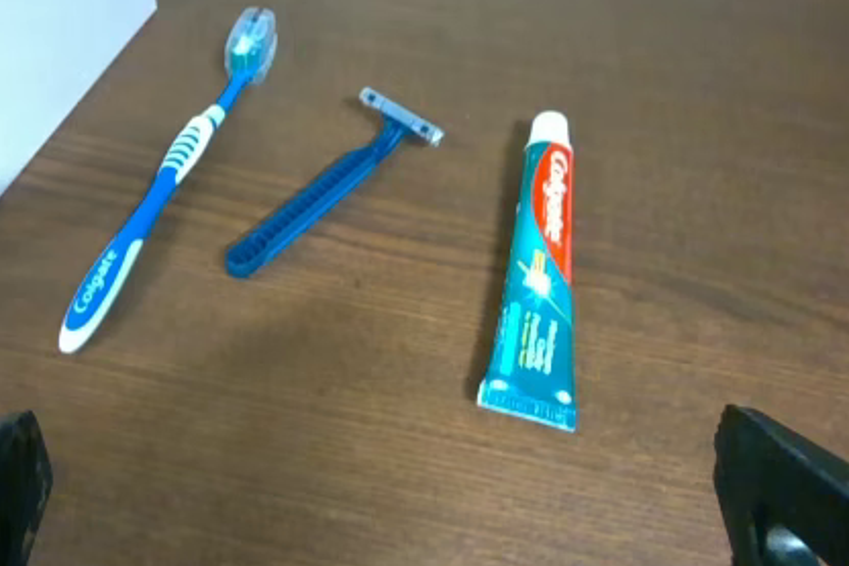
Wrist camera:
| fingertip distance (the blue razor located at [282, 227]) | 18.3 centimeters |
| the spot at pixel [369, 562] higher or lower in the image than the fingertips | lower |
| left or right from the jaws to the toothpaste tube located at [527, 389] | right |
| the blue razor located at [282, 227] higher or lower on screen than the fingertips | higher |
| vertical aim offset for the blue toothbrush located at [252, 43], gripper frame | up: 0.8 centimeters |
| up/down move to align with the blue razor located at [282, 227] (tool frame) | down: 5.0 centimeters |
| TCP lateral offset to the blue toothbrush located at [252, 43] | left: 5.8 centimeters |
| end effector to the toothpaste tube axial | 11.2 centimeters |
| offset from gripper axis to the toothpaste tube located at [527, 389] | right: 5.6 centimeters; down: 8.3 centimeters |
